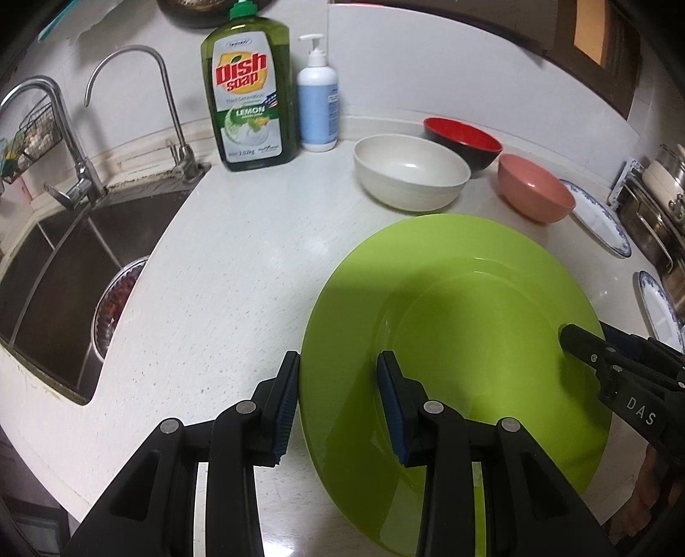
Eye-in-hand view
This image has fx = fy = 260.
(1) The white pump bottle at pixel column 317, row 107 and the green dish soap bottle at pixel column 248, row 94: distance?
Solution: about 0.098 meters
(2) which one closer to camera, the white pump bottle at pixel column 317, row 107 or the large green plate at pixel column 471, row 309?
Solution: the large green plate
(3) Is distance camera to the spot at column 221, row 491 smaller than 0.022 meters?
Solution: no
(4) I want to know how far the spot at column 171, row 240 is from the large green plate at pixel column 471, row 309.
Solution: about 0.288 meters
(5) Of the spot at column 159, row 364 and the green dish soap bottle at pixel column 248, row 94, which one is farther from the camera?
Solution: the green dish soap bottle at pixel column 248, row 94
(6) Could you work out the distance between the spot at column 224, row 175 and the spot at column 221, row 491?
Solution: about 0.371 meters
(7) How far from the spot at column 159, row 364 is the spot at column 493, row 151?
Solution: about 0.420 meters
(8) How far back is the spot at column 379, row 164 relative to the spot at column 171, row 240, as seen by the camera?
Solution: about 0.045 meters
